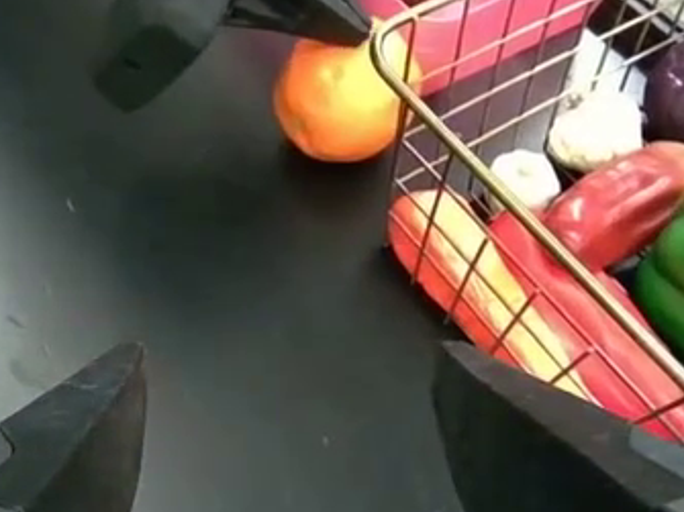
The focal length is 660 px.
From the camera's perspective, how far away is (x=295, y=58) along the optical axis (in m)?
0.334

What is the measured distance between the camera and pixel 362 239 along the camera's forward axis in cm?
35.2

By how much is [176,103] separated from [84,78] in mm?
58

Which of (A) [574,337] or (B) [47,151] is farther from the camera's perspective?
(B) [47,151]

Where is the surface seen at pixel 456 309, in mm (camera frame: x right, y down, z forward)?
(51, 25, 321)

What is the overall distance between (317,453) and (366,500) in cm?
2.8

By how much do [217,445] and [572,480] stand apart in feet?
0.754

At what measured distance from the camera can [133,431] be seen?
0.091 m

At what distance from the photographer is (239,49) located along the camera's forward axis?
1.345 feet

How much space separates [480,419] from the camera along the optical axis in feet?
0.308

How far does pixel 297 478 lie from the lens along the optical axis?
28.2 centimetres

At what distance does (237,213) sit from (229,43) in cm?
12.7

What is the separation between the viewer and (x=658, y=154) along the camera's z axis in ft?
1.144

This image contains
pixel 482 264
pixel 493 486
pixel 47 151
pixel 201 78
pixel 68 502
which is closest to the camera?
pixel 68 502

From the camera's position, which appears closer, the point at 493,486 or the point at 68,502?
the point at 68,502

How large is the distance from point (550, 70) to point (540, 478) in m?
0.400

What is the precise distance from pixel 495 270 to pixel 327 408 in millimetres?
99

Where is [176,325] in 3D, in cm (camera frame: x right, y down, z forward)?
(-7.9, 3.3, 30.9)

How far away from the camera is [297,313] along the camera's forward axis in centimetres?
32.3

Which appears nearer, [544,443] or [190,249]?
[544,443]

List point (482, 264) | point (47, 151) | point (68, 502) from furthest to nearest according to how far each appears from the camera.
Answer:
point (47, 151) > point (482, 264) > point (68, 502)

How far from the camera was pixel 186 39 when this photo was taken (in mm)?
224

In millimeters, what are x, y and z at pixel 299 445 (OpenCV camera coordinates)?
(-19, 83, 290)
